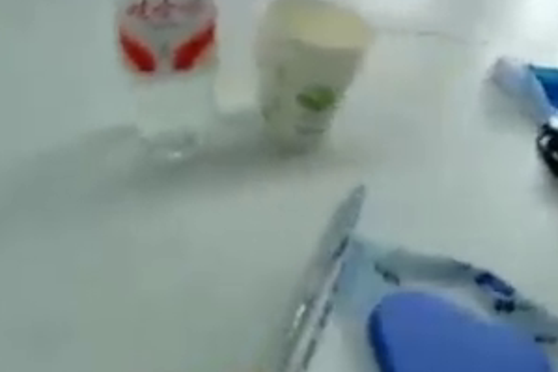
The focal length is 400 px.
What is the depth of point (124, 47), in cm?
16.2
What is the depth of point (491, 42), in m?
0.458
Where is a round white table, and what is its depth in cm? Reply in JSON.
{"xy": [10, 268], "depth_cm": 16.3}
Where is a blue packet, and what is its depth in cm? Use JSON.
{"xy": [538, 90], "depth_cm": 32.5}
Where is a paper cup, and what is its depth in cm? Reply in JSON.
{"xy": [308, 66], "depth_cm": 19.2}
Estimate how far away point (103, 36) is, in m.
0.305
